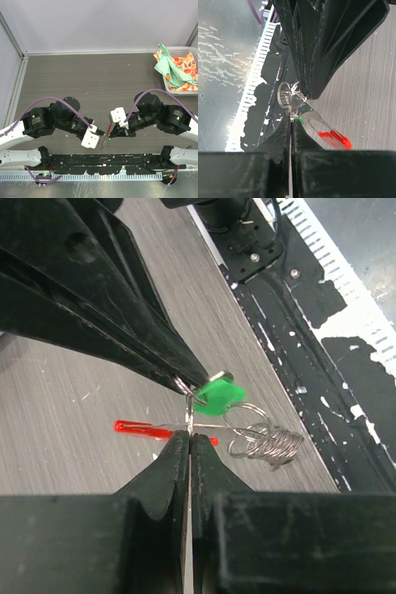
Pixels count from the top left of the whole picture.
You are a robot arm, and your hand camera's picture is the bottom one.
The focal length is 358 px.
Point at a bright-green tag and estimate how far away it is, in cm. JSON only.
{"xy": [220, 397], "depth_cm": 16.3}
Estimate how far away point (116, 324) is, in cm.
12.1
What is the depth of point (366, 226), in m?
0.40
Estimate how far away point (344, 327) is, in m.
0.39
